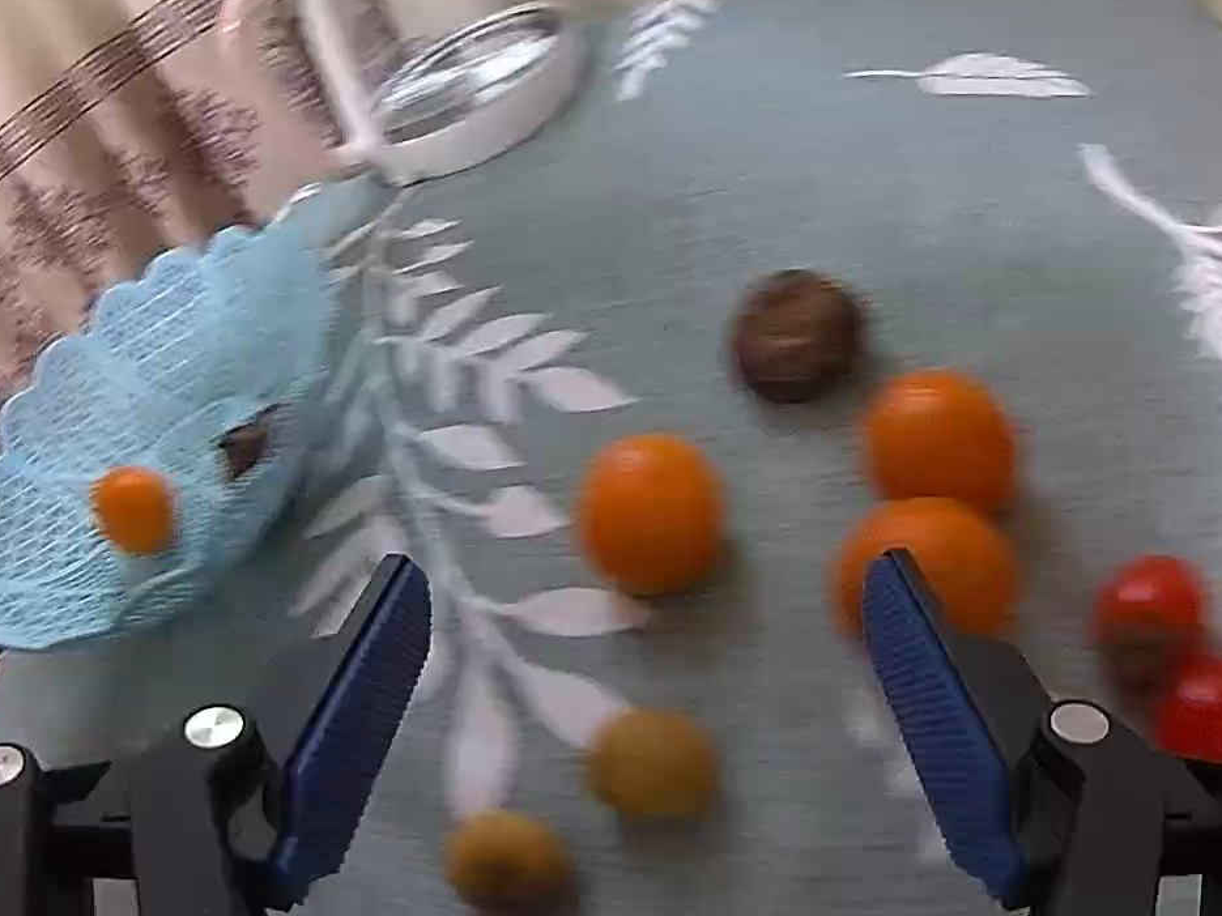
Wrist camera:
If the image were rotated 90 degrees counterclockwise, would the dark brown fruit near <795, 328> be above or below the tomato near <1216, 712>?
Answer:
below
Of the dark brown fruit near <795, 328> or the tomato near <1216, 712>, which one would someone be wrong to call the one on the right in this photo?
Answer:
the dark brown fruit
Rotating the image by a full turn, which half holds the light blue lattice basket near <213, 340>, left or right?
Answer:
left
